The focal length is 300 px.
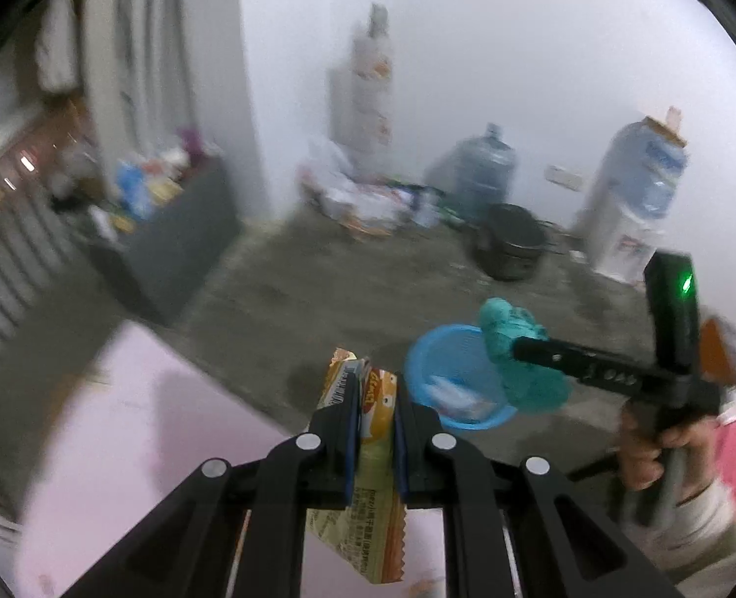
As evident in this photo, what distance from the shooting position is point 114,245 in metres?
0.625

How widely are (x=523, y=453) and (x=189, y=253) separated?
4.025 ft

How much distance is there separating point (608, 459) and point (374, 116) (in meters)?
1.481

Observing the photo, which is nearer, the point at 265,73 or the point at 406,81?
the point at 265,73

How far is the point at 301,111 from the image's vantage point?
3.746 ft

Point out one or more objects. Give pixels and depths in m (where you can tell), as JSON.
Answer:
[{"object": "bin", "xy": [443, 369], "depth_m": 0.765}, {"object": "water dispenser", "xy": [630, 202]}, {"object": "yellow-orange snack wrapper", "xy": [369, 511], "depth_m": 0.085}, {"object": "black pot", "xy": [512, 245], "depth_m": 0.934}, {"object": "grey cabinet", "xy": [168, 245], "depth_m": 0.813}, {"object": "teal bag", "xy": [531, 387]}]

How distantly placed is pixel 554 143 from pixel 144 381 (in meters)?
1.561

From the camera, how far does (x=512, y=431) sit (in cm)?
71.0

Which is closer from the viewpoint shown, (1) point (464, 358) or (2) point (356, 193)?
(1) point (464, 358)

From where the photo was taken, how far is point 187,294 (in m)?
0.954

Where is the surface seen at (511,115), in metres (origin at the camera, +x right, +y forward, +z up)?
(0.621, 1.033, 0.806)

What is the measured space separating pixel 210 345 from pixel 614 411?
1.372 metres

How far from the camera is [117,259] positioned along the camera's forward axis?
0.666 metres

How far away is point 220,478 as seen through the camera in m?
0.059

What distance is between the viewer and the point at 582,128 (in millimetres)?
922

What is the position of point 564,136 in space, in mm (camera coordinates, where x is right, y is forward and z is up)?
(867, 991, 735)

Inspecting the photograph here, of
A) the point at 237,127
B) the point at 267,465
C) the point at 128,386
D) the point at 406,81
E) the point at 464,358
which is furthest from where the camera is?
the point at 406,81

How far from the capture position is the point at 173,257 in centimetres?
84.8
